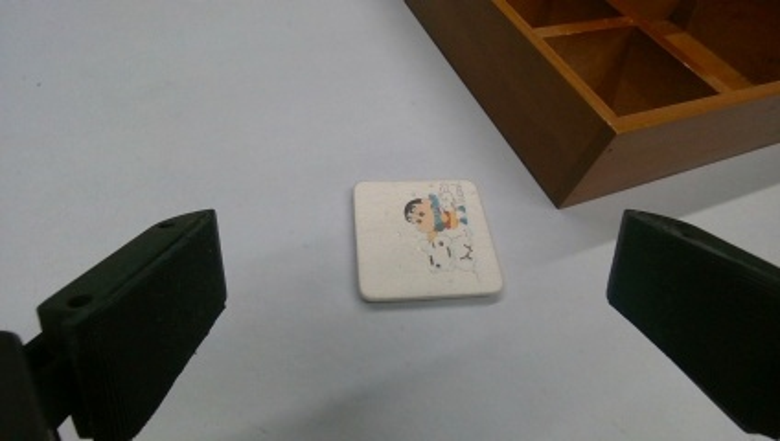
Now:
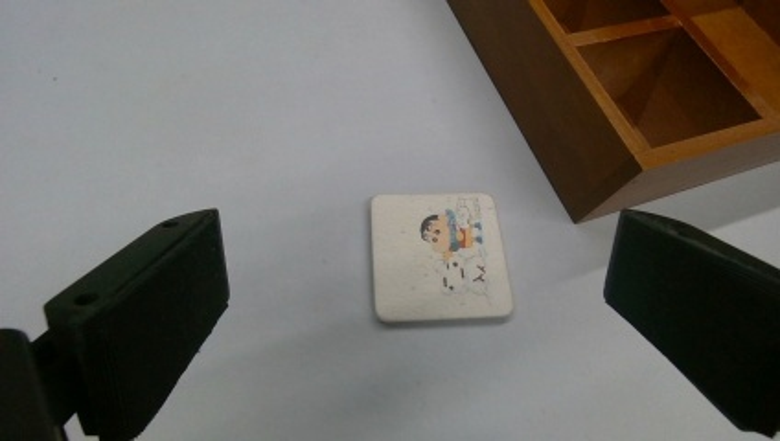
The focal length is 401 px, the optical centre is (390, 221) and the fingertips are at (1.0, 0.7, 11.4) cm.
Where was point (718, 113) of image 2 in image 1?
[679, 96]
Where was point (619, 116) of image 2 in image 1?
[588, 91]
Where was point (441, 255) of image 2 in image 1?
[427, 235]
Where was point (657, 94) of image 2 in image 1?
[623, 90]
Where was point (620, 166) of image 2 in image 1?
[594, 137]
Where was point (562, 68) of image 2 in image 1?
[530, 56]
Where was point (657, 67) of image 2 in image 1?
[619, 65]
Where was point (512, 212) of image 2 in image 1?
[495, 199]
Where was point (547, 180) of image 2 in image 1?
[527, 171]
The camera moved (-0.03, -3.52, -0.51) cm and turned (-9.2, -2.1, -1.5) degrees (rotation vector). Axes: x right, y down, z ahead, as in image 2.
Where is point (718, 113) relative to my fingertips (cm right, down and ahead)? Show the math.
Same point in image 1: (679, 96)
Lens distortion: small
Corrected for the turn = (679, 96) rotated by (9.2, 2.1, 1.5) degrees = (727, 25)
Parallax in y = 25 - 113 = -88 px
Pixels from centre = 25 - 221 = -196 px
Depth = (focal length * move down - pixels from centre * move ahead) / parallax = (401 * (-3.52) - (-196) * (-0.51)) / (-88) = (-1411.52 - 99.96) / (-88) = -1511.48 / (-88) = 17.2 cm
Right of the camera ~ 14.3 cm
Down from the camera ~ -4.7 cm
Offset = (right, down, depth) - fingertips = (14.3, -4.7, 17.2) - (1.0, 0.7, 11.4) = (13.3, -5.4, 5.8) cm
Is that point where the fingertips would close? no
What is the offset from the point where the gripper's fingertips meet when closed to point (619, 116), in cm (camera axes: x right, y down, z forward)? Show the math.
Same point in image 1: (588, 91)
Lens distortion: small
Corrected for the turn = (588, 91) rotated by (9.2, 2.1, 1.5) degrees = (626, 18)
Parallax in y = 18 - 116 = -98 px
Pixels from centre = 18 - 221 = -203 px
Depth = (focal length * move down - pixels from centre * move ahead) / parallax = (401 * (-3.52) - (-203) * (-0.51)) / (-98) = (-1411.52 - 103.53) / (-98) = -1515.05 / (-98) = 15.5 cm
Right of the camera = (x - centre x) * depth / focal length = (619 - 390) * 15.5 / 401 = 8.9 cm
Down from the camera = (y - centre y) * depth / focal length = (116 - 221) * 15.5 / 401 = -4.1 cm
Offset = (right, down, depth) - fingertips = (8.9, -4.1, 15.5) - (1.0, 0.7, 11.4) = (7.9, -4.8, 4.1) cm
Is that point where the fingertips would close? no
